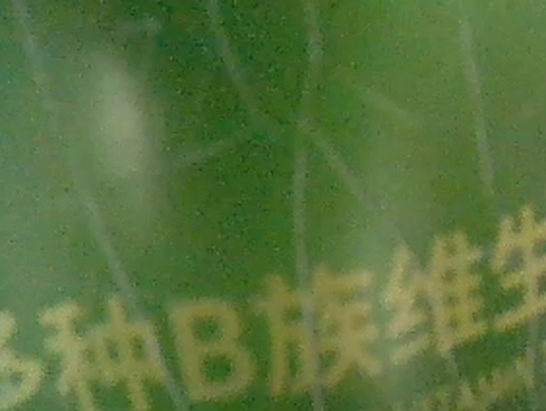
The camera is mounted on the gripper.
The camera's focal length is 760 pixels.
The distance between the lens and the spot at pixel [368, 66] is 0.04 m.
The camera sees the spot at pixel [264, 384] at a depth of 0.04 m.
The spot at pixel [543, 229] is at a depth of 0.04 m.
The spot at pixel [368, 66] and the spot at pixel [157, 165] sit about 0.01 m from each other.
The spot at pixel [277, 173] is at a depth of 0.04 m.
